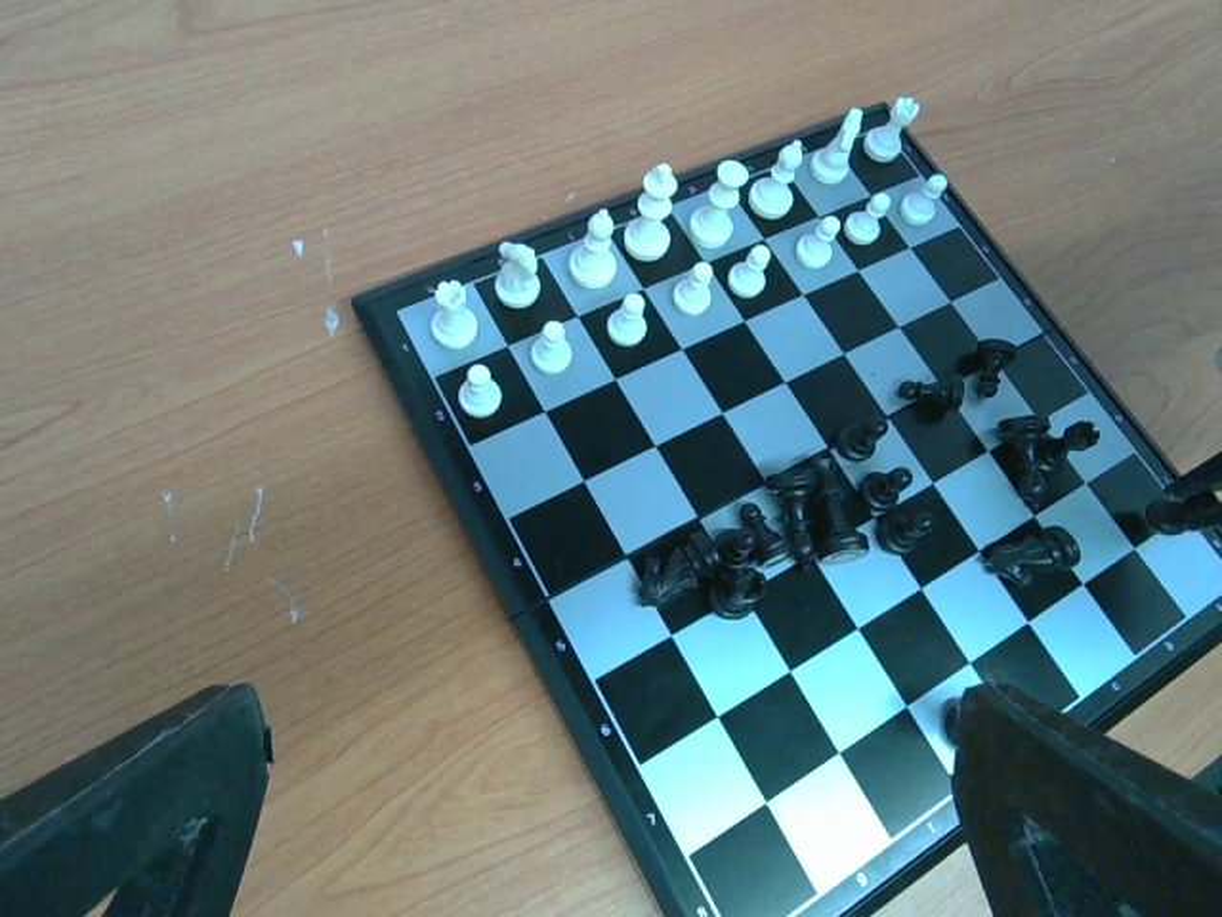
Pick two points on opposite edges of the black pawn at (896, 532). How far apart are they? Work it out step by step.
Physical size ≈ 2.0 cm
Edge pixels: (877, 534), (932, 530)
Size in pixels = sqrt((932 - 877)^2 + (534 - 530)^2) = 55 px
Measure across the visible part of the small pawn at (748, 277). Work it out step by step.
Physical size ≈ 2.2 cm
Edge pixels: (733, 292), (770, 256)
Size in pixels = sqrt((770 - 733)^2 + (292 - 256)^2) = 52 px
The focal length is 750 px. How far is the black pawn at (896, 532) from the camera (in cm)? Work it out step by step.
Distance = focal length * physical size / size in pixels = 750 * 2.0 / 55 = 27.3 cm
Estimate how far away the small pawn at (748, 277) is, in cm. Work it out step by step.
Distance = focal length * physical size / size in pixels = 750 * 2.2 / 52 = 31.7 cm
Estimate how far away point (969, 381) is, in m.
0.319
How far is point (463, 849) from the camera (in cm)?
24.6
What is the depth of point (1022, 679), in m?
0.276
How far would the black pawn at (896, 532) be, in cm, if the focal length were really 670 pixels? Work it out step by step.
Distance = focal length * physical size / size in pixels = 670 * 2.0 / 55 = 24.4 cm
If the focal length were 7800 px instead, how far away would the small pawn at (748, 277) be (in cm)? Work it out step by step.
Distance = focal length * physical size / size in pixels = 7800 * 2.2 / 52 = 330.0 cm
